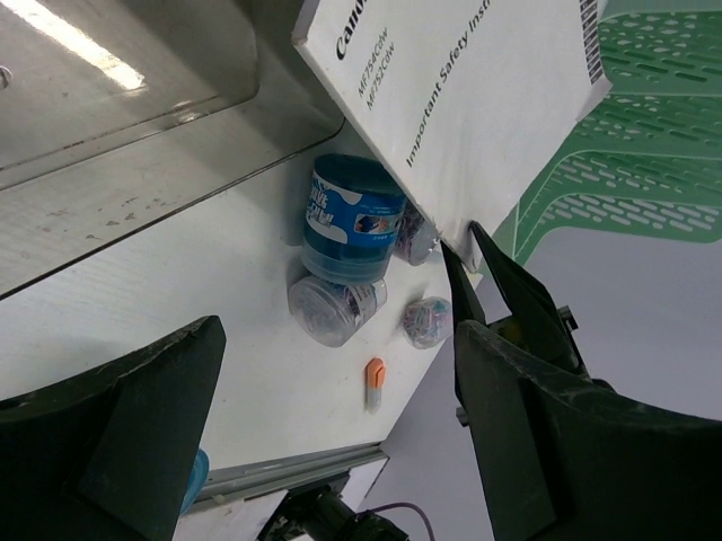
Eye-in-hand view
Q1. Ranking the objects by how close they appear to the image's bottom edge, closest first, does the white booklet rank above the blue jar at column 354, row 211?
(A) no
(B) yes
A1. A

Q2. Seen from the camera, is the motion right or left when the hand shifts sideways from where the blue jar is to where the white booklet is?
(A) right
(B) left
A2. A

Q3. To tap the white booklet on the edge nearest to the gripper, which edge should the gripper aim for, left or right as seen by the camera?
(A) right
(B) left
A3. B

